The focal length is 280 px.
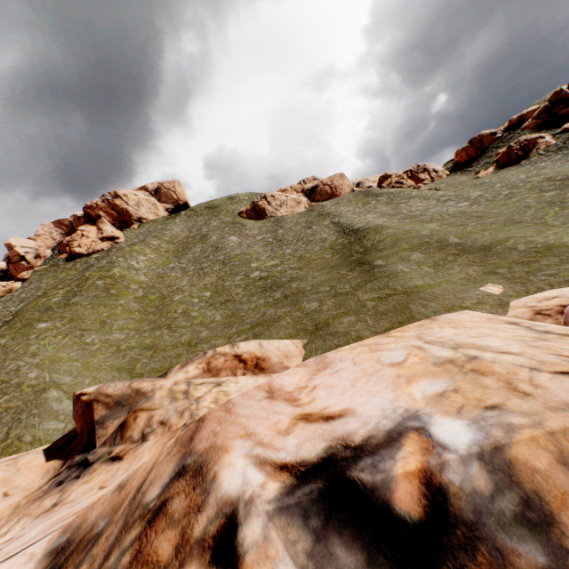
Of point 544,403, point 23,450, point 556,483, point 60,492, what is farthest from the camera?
point 23,450

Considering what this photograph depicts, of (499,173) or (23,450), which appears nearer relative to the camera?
(23,450)

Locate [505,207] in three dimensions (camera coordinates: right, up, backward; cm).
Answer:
(2043, 711, -2631)

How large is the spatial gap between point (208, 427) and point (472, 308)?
14084mm

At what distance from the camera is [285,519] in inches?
83.0

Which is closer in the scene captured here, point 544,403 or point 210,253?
point 544,403

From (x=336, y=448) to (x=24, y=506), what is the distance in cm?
1186

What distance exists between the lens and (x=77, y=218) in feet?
231

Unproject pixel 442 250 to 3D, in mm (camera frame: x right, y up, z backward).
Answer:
(11570, 2510, -20859)

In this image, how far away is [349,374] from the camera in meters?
4.16

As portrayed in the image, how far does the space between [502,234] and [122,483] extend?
2470cm

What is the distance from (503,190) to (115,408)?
40448 millimetres

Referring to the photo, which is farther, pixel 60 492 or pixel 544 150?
pixel 544 150

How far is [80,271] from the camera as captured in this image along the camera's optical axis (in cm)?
5628

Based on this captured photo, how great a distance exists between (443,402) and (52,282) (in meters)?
69.1

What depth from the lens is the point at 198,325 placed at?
24.6 meters

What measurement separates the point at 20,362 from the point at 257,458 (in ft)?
80.9

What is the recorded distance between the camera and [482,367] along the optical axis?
337 centimetres

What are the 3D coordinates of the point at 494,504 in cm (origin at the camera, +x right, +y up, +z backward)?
(149, -156, -202)

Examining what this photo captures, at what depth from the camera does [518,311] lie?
1225 centimetres

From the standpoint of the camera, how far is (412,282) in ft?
58.2

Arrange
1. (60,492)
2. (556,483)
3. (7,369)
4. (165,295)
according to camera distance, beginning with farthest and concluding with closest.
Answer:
(165,295) → (7,369) → (60,492) → (556,483)

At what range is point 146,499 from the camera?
2.99 m
